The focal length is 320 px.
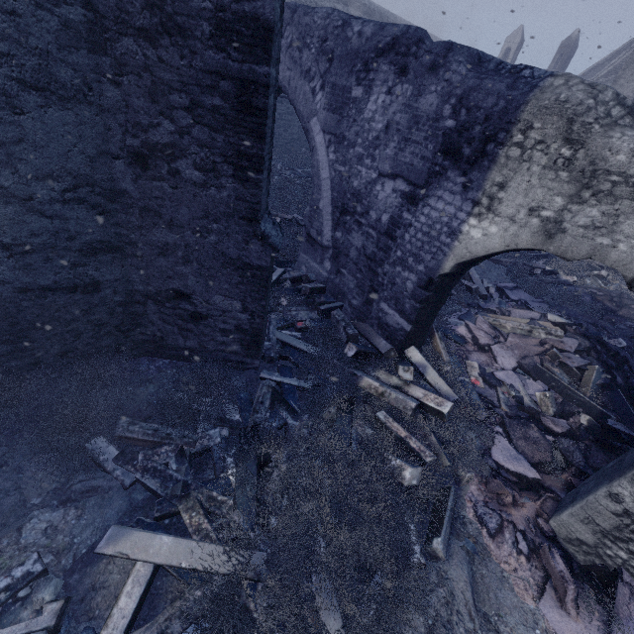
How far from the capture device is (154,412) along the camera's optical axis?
3.98 m

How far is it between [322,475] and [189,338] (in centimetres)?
262

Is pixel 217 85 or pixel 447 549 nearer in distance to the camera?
pixel 217 85

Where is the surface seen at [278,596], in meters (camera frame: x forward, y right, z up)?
(2.76, -0.33, -2.44)

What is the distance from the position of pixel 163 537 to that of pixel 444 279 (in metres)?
4.59

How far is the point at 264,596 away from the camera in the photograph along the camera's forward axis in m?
2.79

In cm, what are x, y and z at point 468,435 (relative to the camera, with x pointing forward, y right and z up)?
(458, 218, -171)

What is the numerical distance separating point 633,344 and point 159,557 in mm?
10221

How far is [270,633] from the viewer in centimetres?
261

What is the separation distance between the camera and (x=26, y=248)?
3164 millimetres

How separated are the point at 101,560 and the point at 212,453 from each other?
1278 millimetres

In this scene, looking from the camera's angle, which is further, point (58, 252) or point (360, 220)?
point (360, 220)

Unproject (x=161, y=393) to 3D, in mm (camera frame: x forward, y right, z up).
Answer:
(3896, -1906, -944)

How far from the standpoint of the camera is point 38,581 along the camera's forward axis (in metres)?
2.58

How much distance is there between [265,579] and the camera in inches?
114

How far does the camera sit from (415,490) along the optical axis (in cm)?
355

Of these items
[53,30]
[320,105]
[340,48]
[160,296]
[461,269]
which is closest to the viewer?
[53,30]

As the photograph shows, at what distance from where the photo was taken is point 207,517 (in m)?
3.17

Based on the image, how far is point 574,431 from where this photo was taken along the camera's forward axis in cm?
532

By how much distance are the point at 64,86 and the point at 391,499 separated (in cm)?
505

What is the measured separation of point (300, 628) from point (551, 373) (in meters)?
5.96

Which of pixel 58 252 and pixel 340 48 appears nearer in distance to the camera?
pixel 58 252

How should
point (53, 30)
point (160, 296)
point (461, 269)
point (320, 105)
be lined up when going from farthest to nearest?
point (320, 105), point (461, 269), point (160, 296), point (53, 30)
